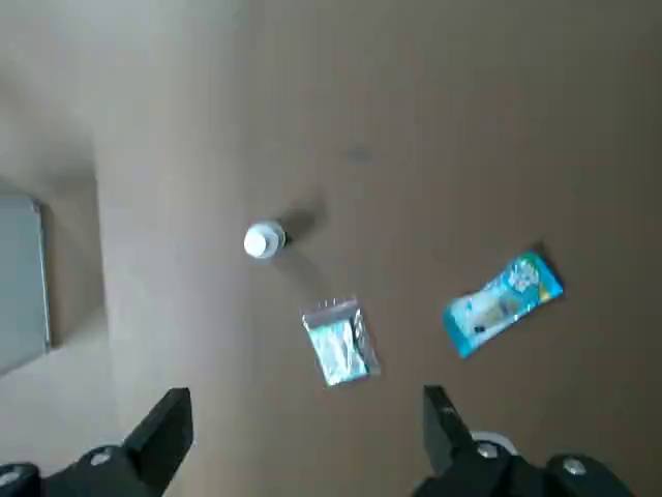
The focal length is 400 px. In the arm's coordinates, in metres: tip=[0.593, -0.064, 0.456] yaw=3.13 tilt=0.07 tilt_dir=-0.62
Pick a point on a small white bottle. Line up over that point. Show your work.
Small white bottle: at (263, 239)
Going straight down, the gripper lands at: (345, 264)
Gap right in the image: about -0.101 m
Gap up in the image: about 0.043 m
Image right, in the arm's axes = (cos(yaw), sin(yaw)) = (cos(3.13), sin(3.13)) = (-1.000, 0.012)
Image up, in the arm's axes = (-sin(yaw), cos(yaw)) = (-0.012, -1.000)
Move = gap right * image right + gap up * image up = -0.101 * (-1.000, 0.012) + 0.043 * (-0.012, -1.000) = (0.100, -0.044) m
New position = tip + move = (0.593, -0.064) + (0.100, -0.044) = (0.693, -0.108) m
Length of the move = sqrt(0.100^2 + (-0.044)^2) = 0.109 m
Already lined up (within 0.02 m)? 0.109 >= 0.02, so no
